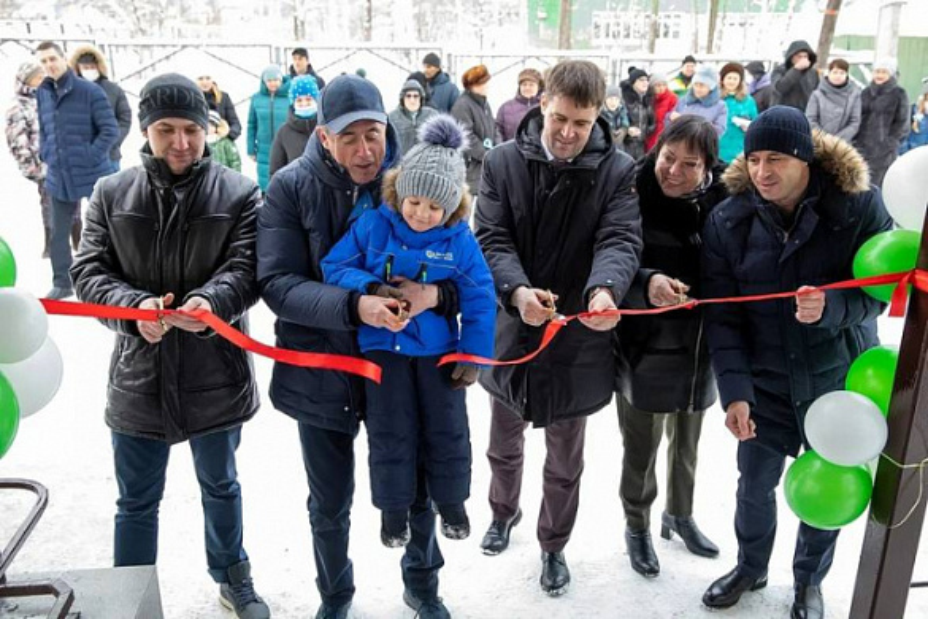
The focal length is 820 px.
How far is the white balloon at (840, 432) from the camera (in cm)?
222.4
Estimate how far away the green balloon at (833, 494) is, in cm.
232.8
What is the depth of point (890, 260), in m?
2.299
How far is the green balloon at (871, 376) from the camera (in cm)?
229.7
